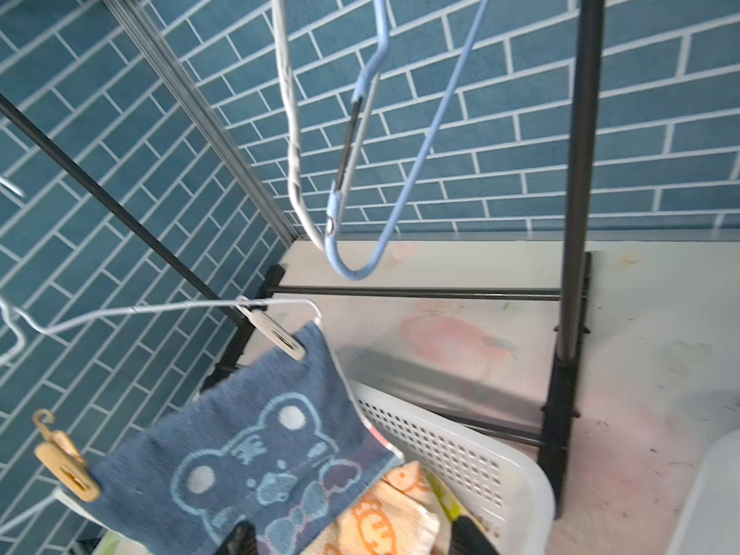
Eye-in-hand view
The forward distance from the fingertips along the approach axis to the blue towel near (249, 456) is 19.4 centimetres.
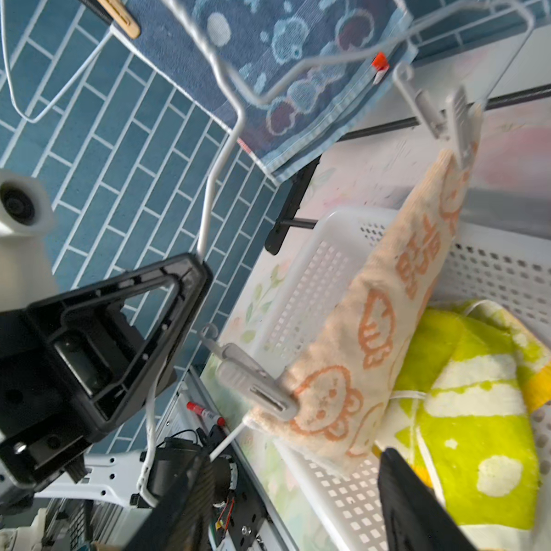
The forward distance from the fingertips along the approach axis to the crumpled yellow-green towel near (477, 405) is 12.9 centimetres.
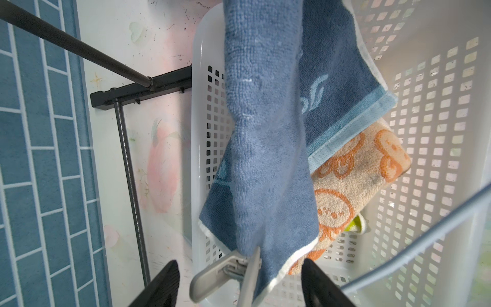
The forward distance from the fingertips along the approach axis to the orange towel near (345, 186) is 9.1 centimetres.
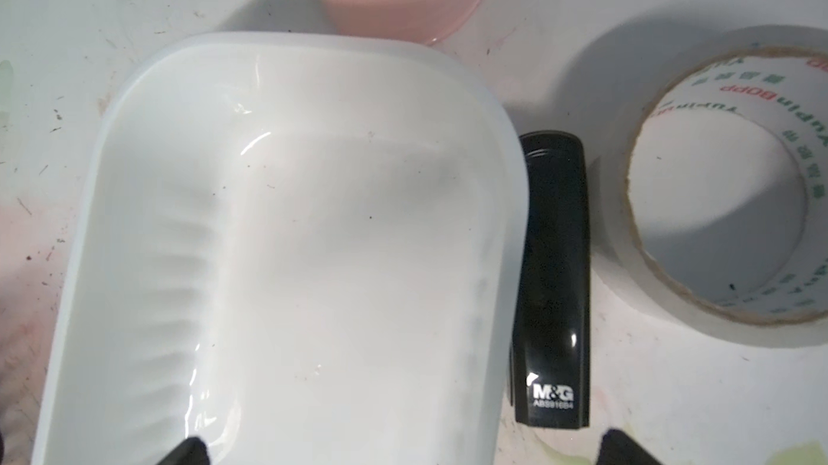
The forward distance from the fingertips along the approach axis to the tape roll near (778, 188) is 7.9 centimetres.
